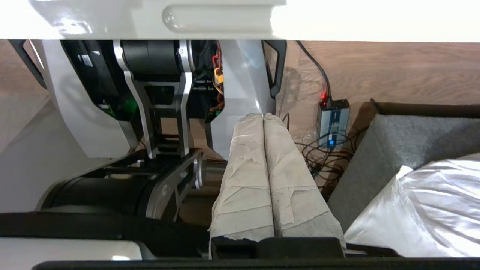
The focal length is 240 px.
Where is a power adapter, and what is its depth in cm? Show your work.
Pixel: (334, 109)
Endpoints: (317, 123), (347, 125)
Span in the image = sqrt((347 - 317)**2 + (125 - 123)**2) = 30 px
Real span ~ 10.8 cm
Distance = focal length * real span / span in the image = 240 * 10.8 / 30 = 86.4 cm
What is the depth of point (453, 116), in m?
0.871
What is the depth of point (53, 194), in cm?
35.5
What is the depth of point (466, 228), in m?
0.534
